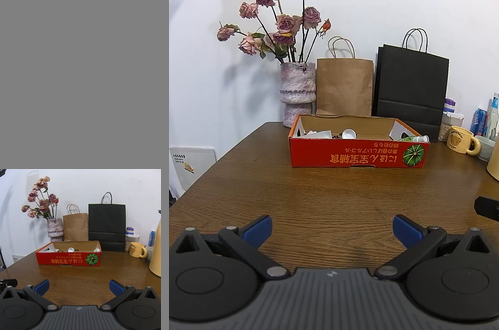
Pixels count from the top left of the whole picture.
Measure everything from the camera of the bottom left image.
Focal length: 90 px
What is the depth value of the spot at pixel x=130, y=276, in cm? 32.2 cm
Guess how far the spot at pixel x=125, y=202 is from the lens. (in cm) 59.1 cm
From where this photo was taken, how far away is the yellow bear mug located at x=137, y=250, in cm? 48.6 cm
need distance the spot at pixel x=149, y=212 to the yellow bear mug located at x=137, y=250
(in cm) 38.2 cm
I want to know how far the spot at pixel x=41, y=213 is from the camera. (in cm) 70.8 cm
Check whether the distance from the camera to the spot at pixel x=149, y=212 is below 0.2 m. no
